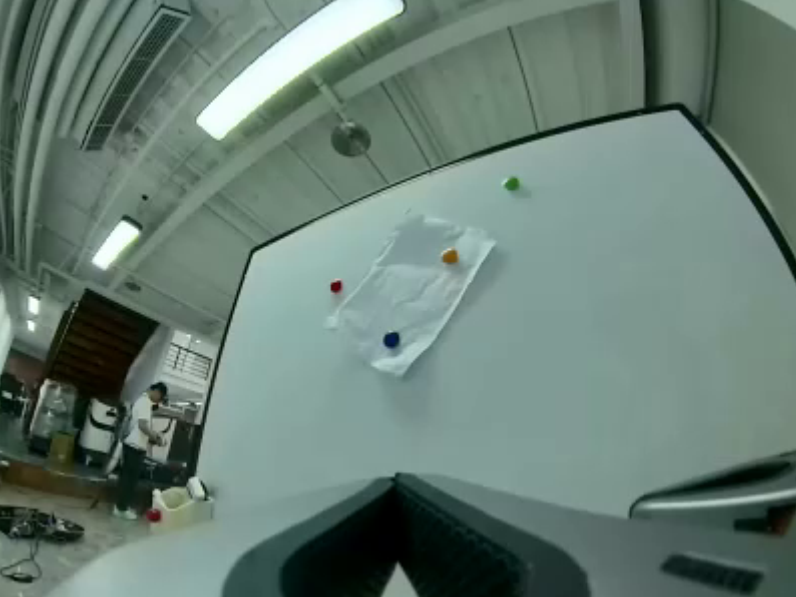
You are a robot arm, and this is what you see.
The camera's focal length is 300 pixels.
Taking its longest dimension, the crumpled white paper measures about 30.5 centimetres.
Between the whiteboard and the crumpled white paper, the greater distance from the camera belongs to the crumpled white paper.
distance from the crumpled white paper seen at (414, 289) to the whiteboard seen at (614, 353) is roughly 32.9 centimetres
